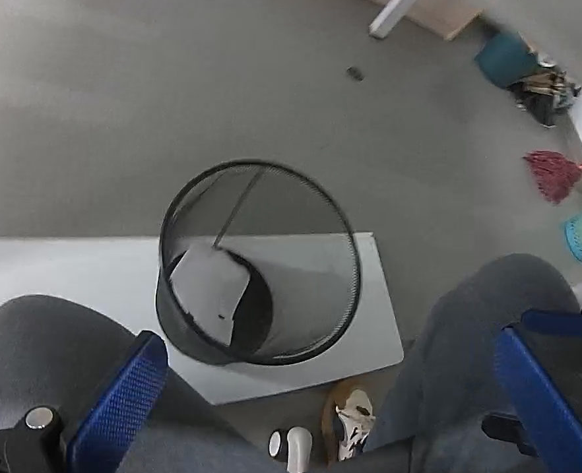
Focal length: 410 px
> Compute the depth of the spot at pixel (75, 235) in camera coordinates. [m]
Approximately 0.643 meters
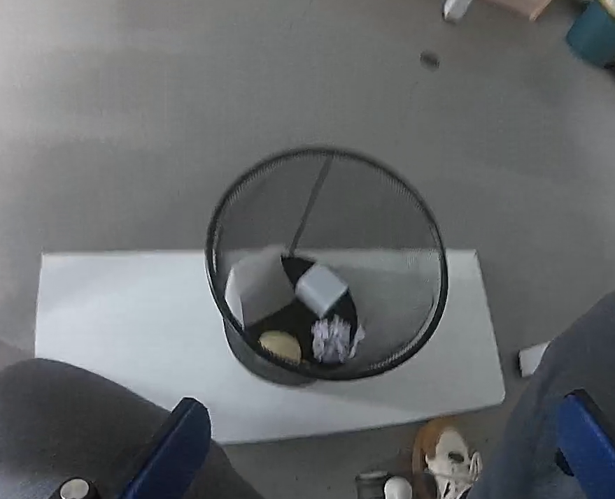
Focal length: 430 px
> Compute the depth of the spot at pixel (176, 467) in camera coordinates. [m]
Approximately 0.094 meters
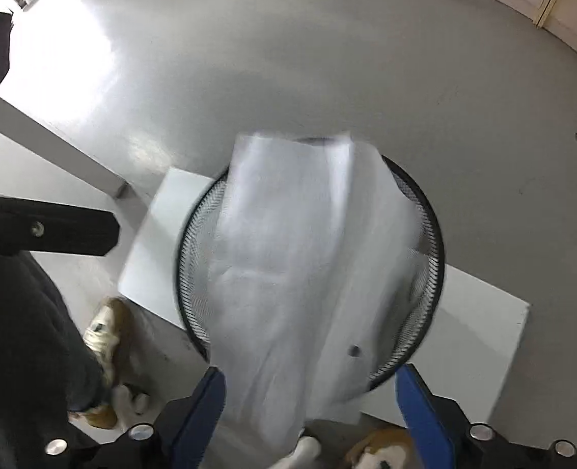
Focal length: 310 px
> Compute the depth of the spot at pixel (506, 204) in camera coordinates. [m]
Approximately 0.540 meters
